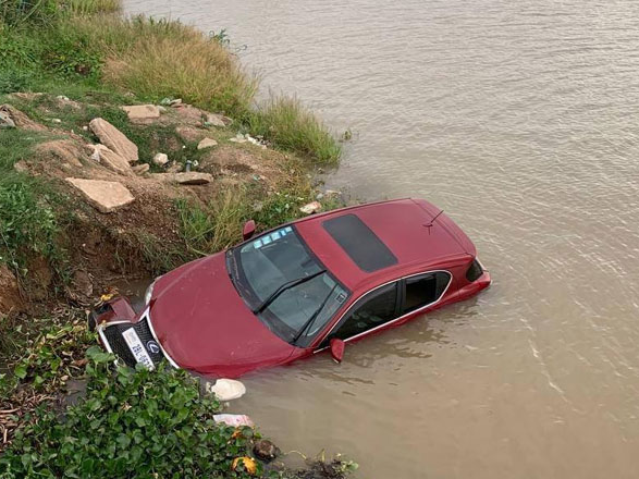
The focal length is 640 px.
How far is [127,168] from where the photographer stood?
8734mm

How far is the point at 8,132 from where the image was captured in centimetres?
831

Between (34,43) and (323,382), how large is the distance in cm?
1000

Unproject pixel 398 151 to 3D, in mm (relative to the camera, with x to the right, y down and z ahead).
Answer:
(1387, -1528, 11152)

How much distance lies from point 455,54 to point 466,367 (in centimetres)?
961

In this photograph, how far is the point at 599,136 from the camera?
11.0 meters

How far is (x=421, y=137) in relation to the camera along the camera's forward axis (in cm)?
1147

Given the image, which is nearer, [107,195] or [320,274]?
[320,274]

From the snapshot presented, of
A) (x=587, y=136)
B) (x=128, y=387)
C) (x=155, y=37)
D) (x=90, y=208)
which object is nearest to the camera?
(x=128, y=387)

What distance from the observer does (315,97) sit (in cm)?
1307

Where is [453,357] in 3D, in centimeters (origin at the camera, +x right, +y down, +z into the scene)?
(143, 126, 678)

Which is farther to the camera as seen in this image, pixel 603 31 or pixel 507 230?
pixel 603 31

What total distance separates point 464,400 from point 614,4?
1407 centimetres

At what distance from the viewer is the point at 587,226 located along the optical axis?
895 centimetres

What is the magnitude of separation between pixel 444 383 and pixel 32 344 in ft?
13.1

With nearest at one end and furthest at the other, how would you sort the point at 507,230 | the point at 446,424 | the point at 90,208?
the point at 446,424, the point at 90,208, the point at 507,230

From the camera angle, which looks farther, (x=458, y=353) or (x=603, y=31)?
(x=603, y=31)

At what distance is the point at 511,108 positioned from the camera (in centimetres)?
1211

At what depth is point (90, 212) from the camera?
295 inches

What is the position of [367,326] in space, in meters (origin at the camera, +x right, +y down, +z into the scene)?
(0.48, 0.86, 6.38)

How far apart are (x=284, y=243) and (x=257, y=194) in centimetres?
242

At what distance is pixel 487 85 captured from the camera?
12953 millimetres

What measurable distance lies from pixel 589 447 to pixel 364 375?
87.1 inches
